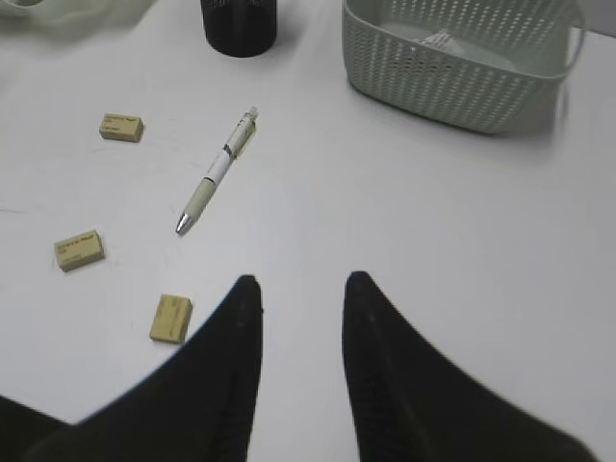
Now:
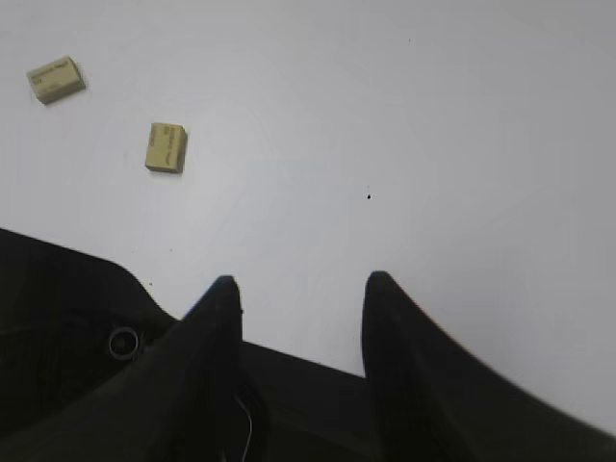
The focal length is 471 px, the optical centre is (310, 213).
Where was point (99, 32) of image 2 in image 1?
[126, 209]
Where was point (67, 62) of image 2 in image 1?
[93, 235]
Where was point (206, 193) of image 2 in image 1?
hidden
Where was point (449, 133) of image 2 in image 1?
[439, 317]
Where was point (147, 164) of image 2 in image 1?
[152, 334]
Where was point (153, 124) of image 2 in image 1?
[162, 296]
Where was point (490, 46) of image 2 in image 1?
[473, 239]
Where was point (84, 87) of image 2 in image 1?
[104, 257]
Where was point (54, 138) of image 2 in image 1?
[67, 304]
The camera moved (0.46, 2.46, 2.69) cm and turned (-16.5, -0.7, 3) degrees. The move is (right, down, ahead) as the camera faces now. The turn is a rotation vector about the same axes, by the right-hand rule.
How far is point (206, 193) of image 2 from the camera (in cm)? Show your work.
Same point in image 1: hidden, so can't triangulate
Depth ≈ 31.8 cm
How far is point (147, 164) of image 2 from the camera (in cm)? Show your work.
Same point in image 1: (152, 334)
Lens distortion: small
Without the rotation = (152, 334) rotated by (16.5, 0.7, -3) degrees = (166, 203)
Shift in y = 203 − 164 = 39 px
Pixels from centre = 203 − 213 = -10 px
Depth = (focal length × move down − pixels from centre × move ahead) / shift = (471 × 2.46 − (-10) × 2.69) / 39 = (1158.66 − (-26.9)) / 39 = 1185.56 / 39 = 30.4 cm
